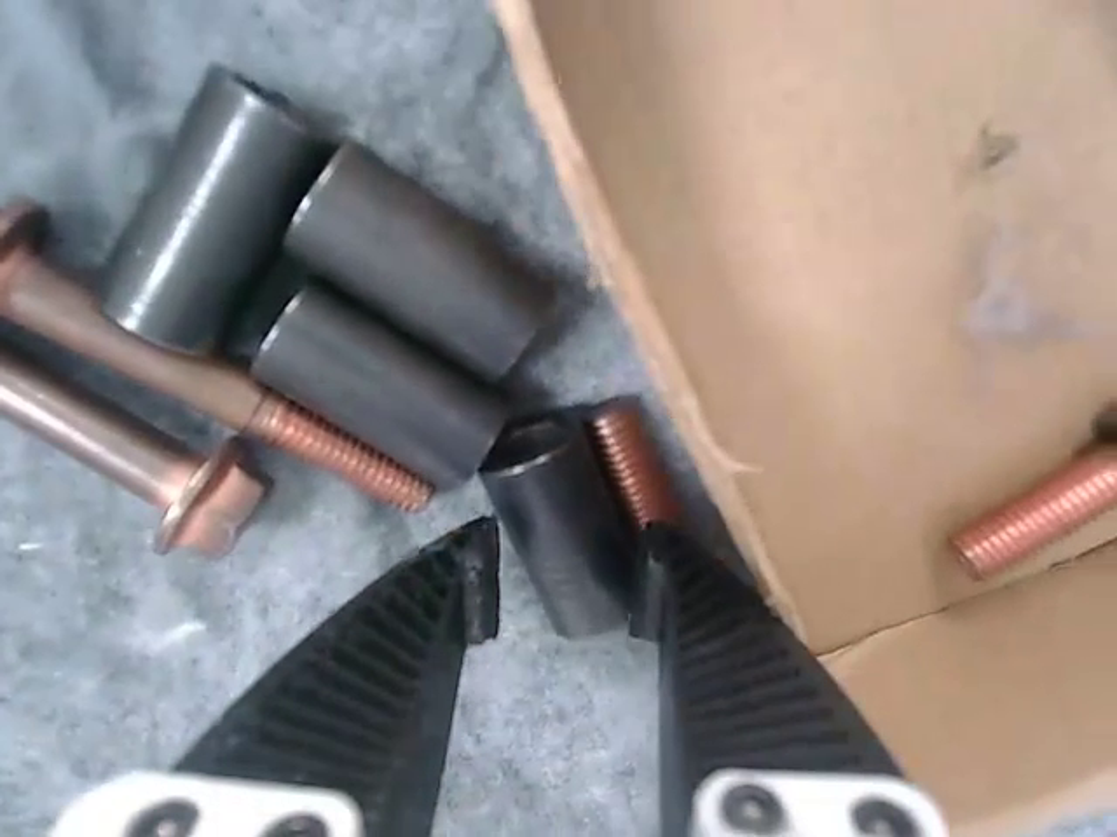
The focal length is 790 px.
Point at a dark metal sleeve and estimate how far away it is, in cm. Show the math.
Pixel: (370, 231)
Edges: (312, 190), (532, 339)
Size in pixels = sqrt((532 - 312)^2 + (339 - 190)^2) = 266 px
Physical size: about 3.9 cm
Distance = focal length * physical size / size in pixels = 790 * 3.9 / 266 = 11.6 cm
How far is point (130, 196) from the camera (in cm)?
12.4
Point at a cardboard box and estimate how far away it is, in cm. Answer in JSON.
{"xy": [843, 204], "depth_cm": 13.4}
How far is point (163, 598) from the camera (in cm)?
14.7
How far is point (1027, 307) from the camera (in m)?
0.143
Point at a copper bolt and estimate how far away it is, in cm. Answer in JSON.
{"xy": [625, 449], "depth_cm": 14.3}
